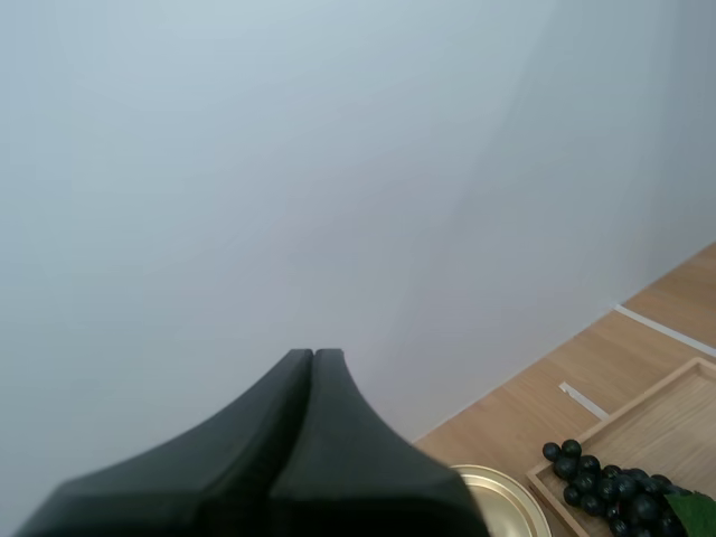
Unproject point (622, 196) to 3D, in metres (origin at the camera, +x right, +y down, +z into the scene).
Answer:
(0.362, -0.100, 0.609)

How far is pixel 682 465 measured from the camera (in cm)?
44.9

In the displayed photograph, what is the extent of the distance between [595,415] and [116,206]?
1.946 ft

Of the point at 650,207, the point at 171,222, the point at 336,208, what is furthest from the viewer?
the point at 650,207

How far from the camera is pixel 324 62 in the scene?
1.378ft

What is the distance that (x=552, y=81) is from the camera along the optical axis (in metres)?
0.51

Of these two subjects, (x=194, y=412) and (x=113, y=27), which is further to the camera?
(x=194, y=412)

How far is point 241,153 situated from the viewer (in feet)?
1.38

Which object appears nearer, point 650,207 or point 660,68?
point 660,68

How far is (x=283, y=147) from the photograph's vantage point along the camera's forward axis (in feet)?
1.42

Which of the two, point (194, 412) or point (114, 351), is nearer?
point (114, 351)

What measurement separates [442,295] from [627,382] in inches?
10.58

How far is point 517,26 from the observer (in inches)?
18.72

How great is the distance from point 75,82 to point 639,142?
658mm

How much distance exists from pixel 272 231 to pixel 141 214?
12.5cm

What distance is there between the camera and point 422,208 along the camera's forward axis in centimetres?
50.8

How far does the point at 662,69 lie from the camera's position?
56.4cm

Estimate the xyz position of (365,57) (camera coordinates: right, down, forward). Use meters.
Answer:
(-0.001, -0.209, 0.432)

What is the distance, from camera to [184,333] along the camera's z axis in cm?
46.2

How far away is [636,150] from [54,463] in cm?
80.6

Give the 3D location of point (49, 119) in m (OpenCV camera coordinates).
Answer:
(-0.266, -0.125, 0.362)

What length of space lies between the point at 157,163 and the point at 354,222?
20.4 cm

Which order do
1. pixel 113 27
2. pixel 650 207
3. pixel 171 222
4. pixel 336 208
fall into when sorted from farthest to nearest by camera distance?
pixel 650 207
pixel 336 208
pixel 171 222
pixel 113 27
